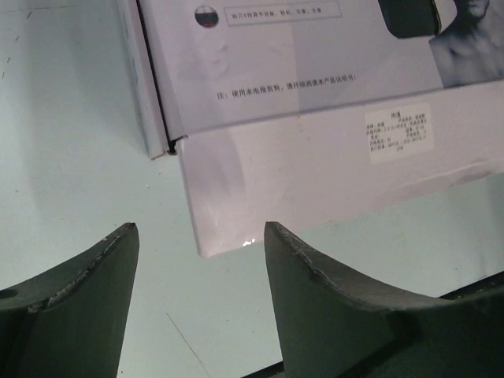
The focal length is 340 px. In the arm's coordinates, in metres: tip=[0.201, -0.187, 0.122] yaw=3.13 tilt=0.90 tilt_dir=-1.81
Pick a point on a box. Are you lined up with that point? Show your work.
Box: at (335, 106)
Going straight down, the gripper lands at: (194, 229)
Offset right in the image ≈ 0.077 m
Offset up in the image ≈ 0.063 m
Image right, in the arm's axes = (cos(yaw), sin(yaw)) = (cos(3.13), sin(3.13)) = (-1.000, 0.012)
Image up, in the arm's axes = (-sin(yaw), cos(yaw)) = (-0.012, -1.000)
Move = offset right × image right + offset up × image up = 0.077 × (-1.000, 0.012) + 0.063 × (-0.012, -1.000) = (-0.078, -0.062) m
Target = tip + move = (0.201, -0.187) + (-0.078, -0.062) = (0.123, -0.249) m
Distance to move = √((-0.078)² + (-0.062)²) = 0.100 m
Lined up (within 0.02 m)? 0.100 ≥ 0.02, so no
